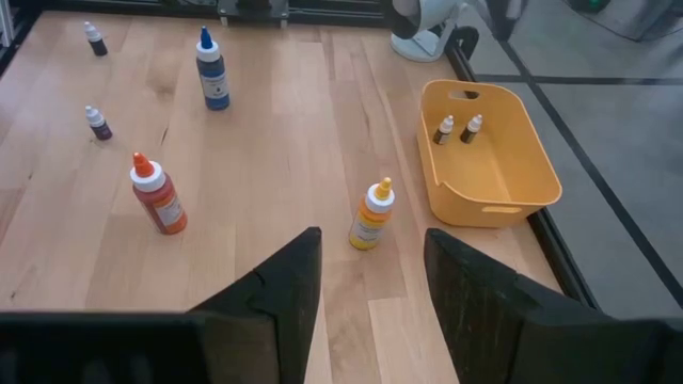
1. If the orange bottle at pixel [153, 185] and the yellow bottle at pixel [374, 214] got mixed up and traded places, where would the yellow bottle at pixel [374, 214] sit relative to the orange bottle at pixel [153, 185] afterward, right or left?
Left
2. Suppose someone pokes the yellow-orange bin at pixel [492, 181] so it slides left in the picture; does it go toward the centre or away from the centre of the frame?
Toward the centre
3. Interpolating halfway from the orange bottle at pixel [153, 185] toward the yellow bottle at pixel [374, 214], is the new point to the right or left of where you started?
Right
